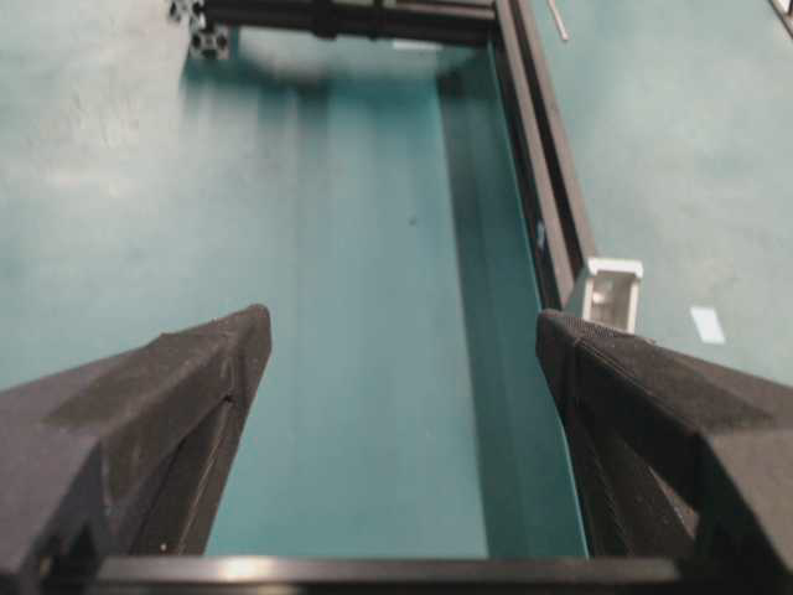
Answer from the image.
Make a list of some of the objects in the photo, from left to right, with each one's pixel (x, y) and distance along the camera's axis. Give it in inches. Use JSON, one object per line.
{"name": "white tape piece", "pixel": [399, 45], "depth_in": 17.4}
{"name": "white metal bracket", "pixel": [606, 291], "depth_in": 10.5}
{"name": "white tape piece", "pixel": [706, 320], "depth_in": 13.2}

